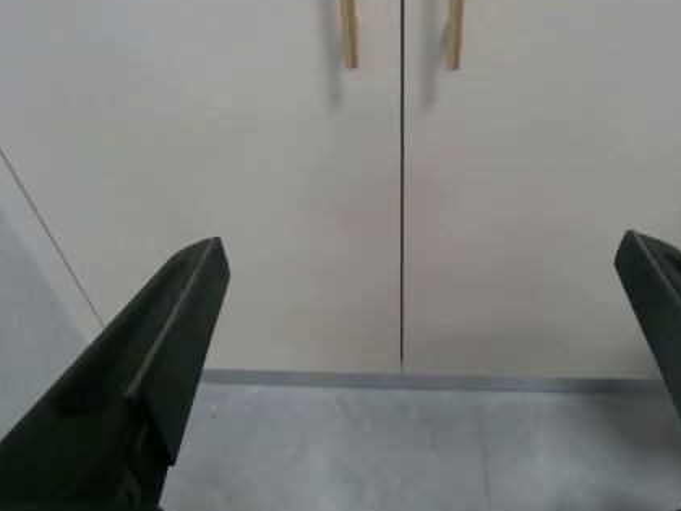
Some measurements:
(1) For this image, determine the depth of the double cabinet doors at [406, 172].
Solution: Along the camera's viewing axis, the double cabinet doors at [406, 172] is 48.7 centimetres out.
(2) Does the spot at pixel [111, 221] appear deeper in the image than the spot at pixel [441, 396]? Yes or no?
Solution: No.
(3) distance camera the spot at pixel [451, 164]
Solution: The z-distance from the camera to the spot at pixel [451, 164] is 47.6 centimetres.
(4) Give me the depth of the spot at pixel [346, 409].
Solution: The range from the camera to the spot at pixel [346, 409] is 76.0 centimetres.
(5) From where this photo was taken, how far away is the spot at pixel [115, 156]?
Solution: From the viewpoint of this photo, the spot at pixel [115, 156] is 50.7 centimetres away.
(6) how far apart the double cabinet doors at [406, 172] and the spot at pixel [342, 163]
Solution: The segment joining the double cabinet doors at [406, 172] and the spot at pixel [342, 163] has a length of 5.9 centimetres.
(7) I'd like the distance from the camera to the spot at pixel [342, 163].
Solution: The distance between the lens and the spot at pixel [342, 163] is 48.7 centimetres.
(8) How far off is the spot at pixel [675, 135] from the spot at pixel [441, 396]?
Solution: The straight-line distance between the spot at pixel [441, 396] and the spot at pixel [675, 135] is 47.6 centimetres.
